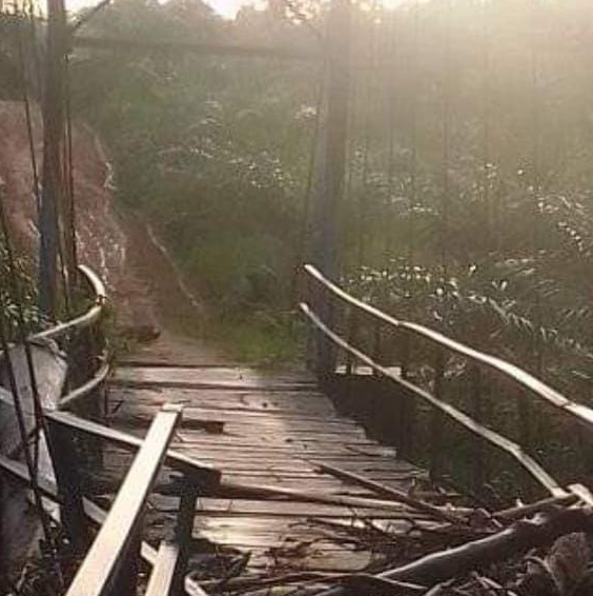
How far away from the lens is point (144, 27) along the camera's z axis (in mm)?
28341

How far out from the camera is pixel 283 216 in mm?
18891

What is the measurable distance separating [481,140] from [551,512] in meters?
14.4

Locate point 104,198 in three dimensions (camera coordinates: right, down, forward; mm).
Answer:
(-2353, -1217, 21435)

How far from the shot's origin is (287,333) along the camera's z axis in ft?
51.0

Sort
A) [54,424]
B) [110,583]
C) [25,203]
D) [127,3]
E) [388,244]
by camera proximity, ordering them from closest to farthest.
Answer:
[110,583]
[54,424]
[388,244]
[25,203]
[127,3]

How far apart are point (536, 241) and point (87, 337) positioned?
4.74 meters

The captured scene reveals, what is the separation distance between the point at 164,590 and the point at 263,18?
977 inches

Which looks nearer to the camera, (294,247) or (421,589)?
(421,589)

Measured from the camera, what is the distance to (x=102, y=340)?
8677 mm

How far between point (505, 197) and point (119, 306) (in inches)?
190

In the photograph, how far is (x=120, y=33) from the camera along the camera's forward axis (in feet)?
90.8

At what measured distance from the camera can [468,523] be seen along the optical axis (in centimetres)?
481

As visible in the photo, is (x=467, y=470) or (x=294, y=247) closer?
(x=467, y=470)

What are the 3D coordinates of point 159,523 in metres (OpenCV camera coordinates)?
(-0.46, 0.75, 5.78)

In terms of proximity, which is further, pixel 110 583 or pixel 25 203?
pixel 25 203

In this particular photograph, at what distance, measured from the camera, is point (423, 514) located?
5.23 metres

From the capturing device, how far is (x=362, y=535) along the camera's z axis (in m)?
5.36

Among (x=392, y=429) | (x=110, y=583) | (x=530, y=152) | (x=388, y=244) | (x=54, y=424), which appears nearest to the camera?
(x=110, y=583)

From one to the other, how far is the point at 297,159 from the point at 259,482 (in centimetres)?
1445

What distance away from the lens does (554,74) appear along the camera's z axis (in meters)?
19.5

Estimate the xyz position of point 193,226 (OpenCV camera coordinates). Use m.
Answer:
(-1.16, -0.80, 19.76)

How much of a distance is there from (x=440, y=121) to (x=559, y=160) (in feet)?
12.4
